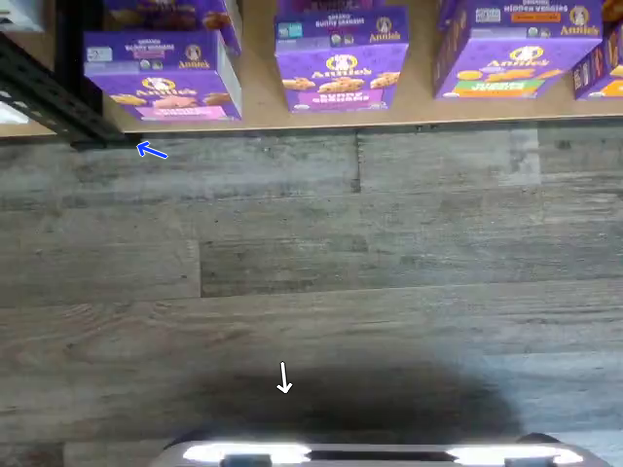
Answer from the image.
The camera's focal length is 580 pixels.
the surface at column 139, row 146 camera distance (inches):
34
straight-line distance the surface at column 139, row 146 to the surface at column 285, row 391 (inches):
17
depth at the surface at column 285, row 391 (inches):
33
